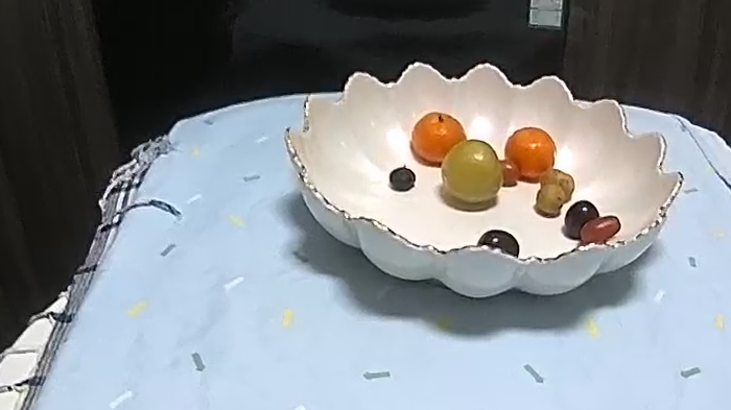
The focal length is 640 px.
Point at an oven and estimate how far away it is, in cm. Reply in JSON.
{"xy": [330, 2], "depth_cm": 71.4}
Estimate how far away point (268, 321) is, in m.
0.390
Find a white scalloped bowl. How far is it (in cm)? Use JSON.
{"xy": [620, 149], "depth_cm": 45.4}
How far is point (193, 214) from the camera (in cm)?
49.2
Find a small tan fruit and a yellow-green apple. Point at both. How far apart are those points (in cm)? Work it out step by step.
Small tan fruit: at (553, 192), depth ≈ 44.4 cm
Yellow-green apple: at (471, 173), depth ≈ 45.0 cm
Difference in the image plane ≈ 6.6 cm
Depth difference = 45.0 - 44.4 = 0.6 cm
Straight-line distance = √(difference in the image plane² + depth difference²) = √(6.6² + 0.6²) = 6.6 cm
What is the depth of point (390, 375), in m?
0.348
